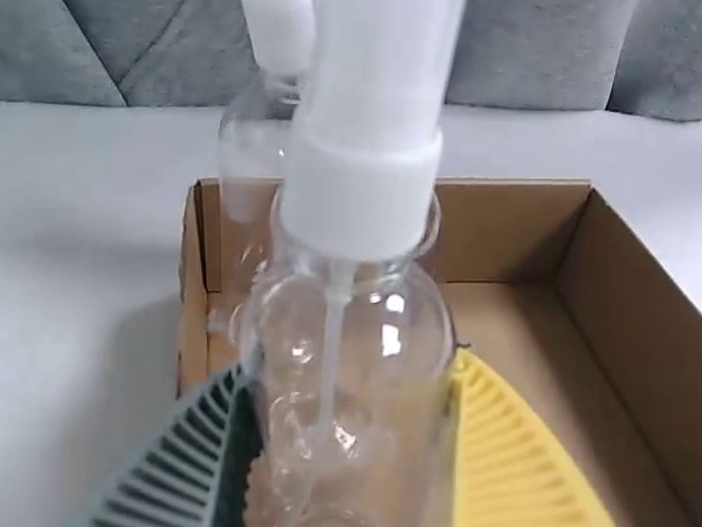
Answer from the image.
Give me the range from the camera to the point at 35,416. -> about 21.7 cm
Give me the range from the camera to the point at 150,412. -> about 22.5 cm
Give me the range from the camera to the point at 494,123. -> about 43.2 cm
Give me the range from the camera to the point at 183,160. -> about 39.4 cm
Give me the range from the camera to the point at 701,54. -> about 40.0 cm
Give me the range from the camera to the point at 2,447. -> about 20.5 cm
What's the 3D distance the point at 701,54 to the point at 183,160? -> about 34.4 cm
How far does the camera sit from the point at 99,282? -> about 28.4 cm
